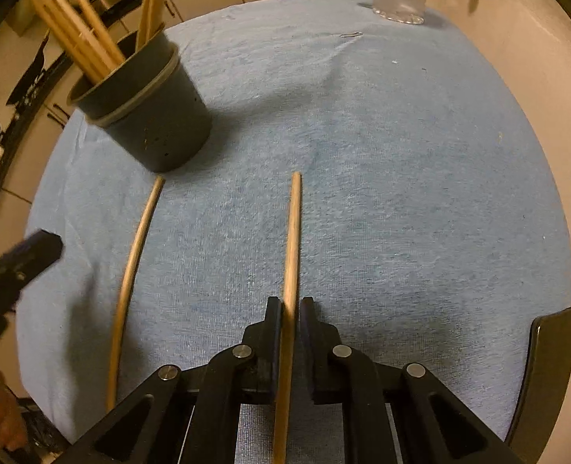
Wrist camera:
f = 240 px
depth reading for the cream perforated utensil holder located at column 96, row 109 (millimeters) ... not in view
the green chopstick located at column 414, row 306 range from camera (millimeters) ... not found
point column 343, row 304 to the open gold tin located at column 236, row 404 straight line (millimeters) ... no open gold tin visible
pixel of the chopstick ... column 292, row 241
